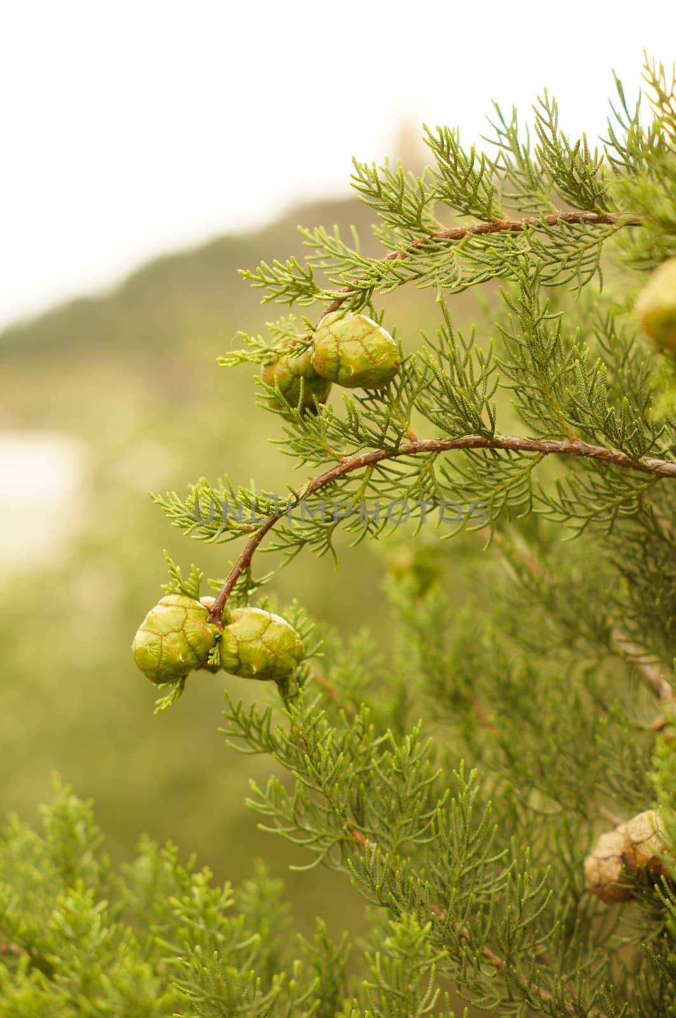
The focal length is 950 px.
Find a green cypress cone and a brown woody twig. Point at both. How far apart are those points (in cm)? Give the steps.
Green cypress cone: at (354, 351), depth ≈ 31.1 cm
Brown woody twig: at (493, 229), depth ≈ 33.5 cm
Offset across the image ≈ 6.8 cm
Depth offset = 33.5 - 31.1 = 2.4 cm
Distance = sqrt(offset across the image^2 + depth offset^2) = sqrt(6.8^2 + 2.4^2) = 7.2 cm
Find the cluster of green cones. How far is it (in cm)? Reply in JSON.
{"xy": [215, 646], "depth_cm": 31.8}
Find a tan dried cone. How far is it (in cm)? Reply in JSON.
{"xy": [607, 868], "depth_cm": 36.1}
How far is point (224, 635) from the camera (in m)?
0.317
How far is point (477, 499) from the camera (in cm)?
34.0
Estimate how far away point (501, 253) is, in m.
0.322
